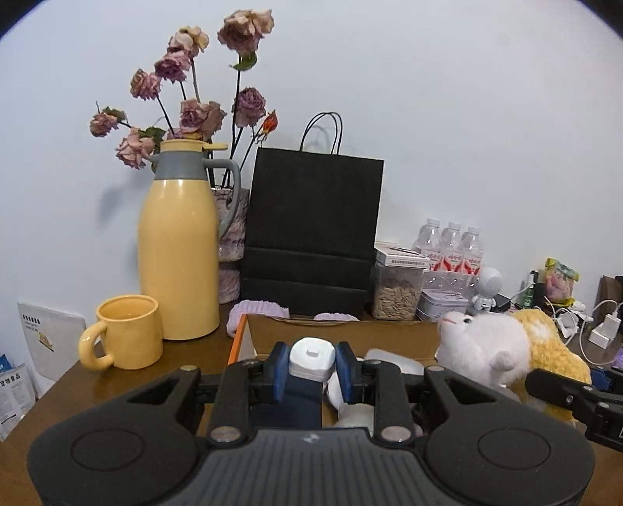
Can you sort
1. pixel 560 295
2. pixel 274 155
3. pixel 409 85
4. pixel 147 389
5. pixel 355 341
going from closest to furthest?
pixel 147 389 < pixel 355 341 < pixel 274 155 < pixel 409 85 < pixel 560 295

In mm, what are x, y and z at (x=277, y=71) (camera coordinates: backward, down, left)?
(-542, -489, 81)

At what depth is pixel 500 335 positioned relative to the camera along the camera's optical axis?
144 mm

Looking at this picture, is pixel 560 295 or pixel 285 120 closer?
pixel 285 120

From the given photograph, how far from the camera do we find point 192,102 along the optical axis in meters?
0.382

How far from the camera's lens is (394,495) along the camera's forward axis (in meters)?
0.041

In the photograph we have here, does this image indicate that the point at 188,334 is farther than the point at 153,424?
Yes

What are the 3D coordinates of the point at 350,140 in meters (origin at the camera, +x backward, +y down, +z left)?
(-0.601, -0.319, -0.088)

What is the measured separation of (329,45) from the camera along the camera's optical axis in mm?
523

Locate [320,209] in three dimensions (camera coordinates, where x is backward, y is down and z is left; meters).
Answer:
(-0.540, -0.135, -0.016)

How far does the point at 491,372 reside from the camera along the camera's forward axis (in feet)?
0.425

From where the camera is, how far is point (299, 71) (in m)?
0.544

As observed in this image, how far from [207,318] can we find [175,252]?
122 millimetres

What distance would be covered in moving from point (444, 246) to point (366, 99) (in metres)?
0.400

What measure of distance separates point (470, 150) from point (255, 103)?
539 millimetres

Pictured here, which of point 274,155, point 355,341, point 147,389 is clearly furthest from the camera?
point 274,155

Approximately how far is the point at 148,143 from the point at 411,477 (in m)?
0.534

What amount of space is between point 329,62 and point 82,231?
0.793 meters

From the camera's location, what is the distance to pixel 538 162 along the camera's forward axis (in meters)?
0.613

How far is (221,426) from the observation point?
6.3 cm

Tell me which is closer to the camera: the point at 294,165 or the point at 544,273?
the point at 294,165

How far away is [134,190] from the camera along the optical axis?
1.983 ft

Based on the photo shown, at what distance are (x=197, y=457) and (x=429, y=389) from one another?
0.074 meters
